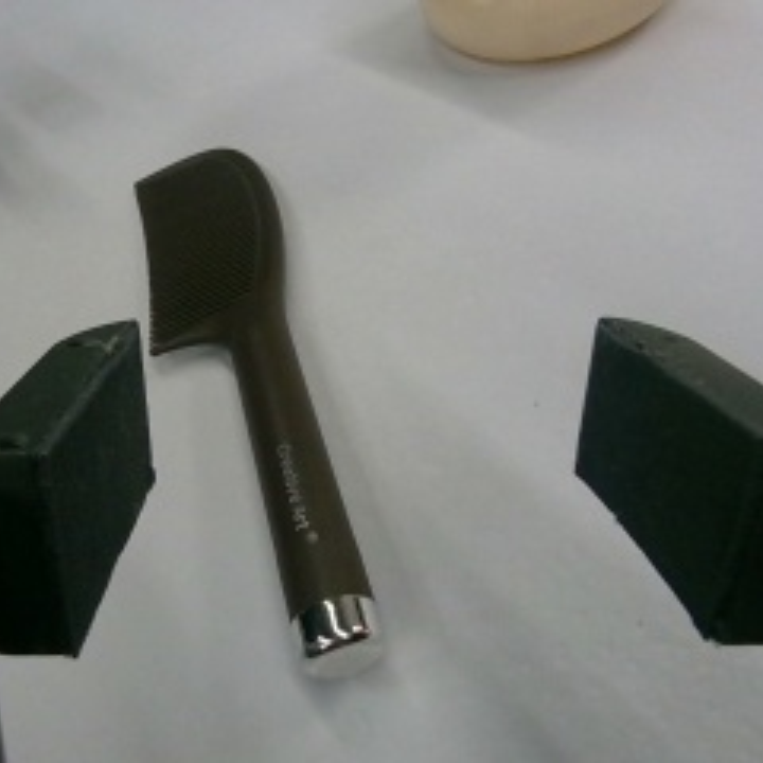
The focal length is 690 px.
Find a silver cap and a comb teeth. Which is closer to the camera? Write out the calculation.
Silver cap: at (338, 631), depth ≈ 13.8 cm
Comb teeth: at (201, 230), depth ≈ 25.0 cm
Depths: 13.8 < 25.0
Closer to the camera: silver cap
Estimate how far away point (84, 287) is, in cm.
25.8
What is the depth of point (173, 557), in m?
0.18
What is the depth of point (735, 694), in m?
0.13
